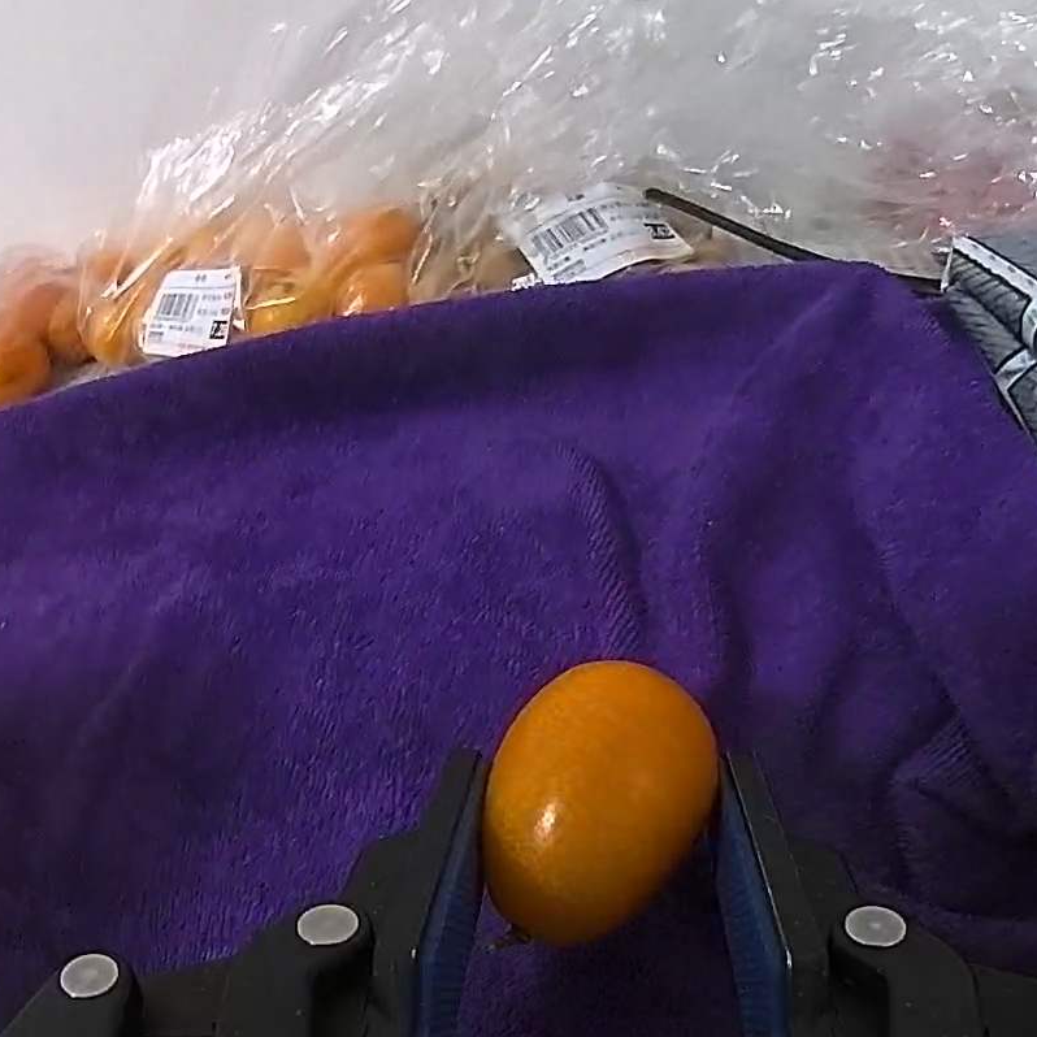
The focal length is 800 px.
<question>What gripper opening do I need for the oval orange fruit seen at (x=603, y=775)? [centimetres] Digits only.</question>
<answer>3.1</answer>
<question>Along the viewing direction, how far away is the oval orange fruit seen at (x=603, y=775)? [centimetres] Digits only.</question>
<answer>10.5</answer>
